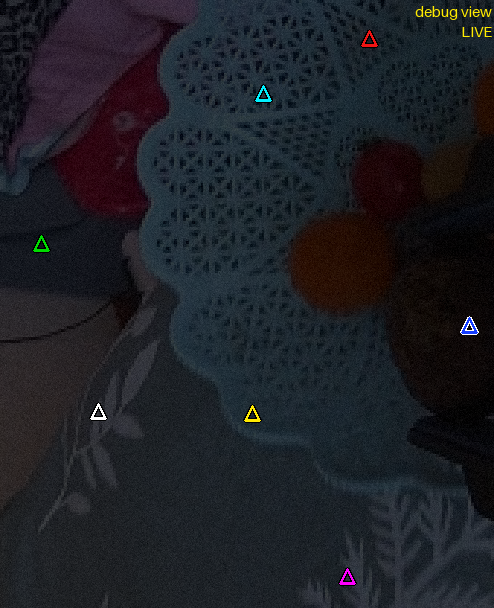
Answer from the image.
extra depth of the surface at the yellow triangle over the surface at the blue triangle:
90 mm
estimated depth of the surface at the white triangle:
365 mm
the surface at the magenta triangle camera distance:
214 mm
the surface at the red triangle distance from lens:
209 mm
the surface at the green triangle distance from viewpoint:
1462 mm
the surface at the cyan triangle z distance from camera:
226 mm
